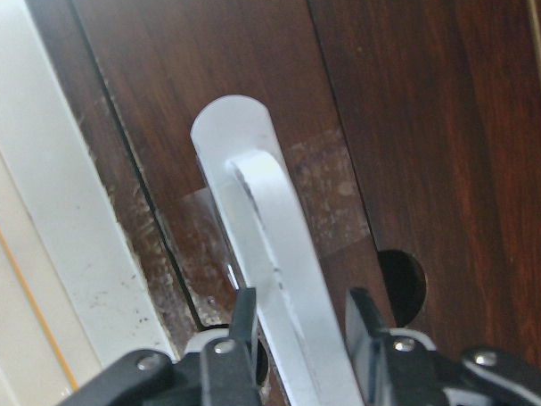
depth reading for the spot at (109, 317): 16.1 cm
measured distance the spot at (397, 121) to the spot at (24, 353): 17.1 cm
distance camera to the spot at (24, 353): 15.7 cm
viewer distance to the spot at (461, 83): 17.4 cm
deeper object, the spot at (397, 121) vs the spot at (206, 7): the spot at (397, 121)
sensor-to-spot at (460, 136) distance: 17.8 cm
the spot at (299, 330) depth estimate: 13.5 cm
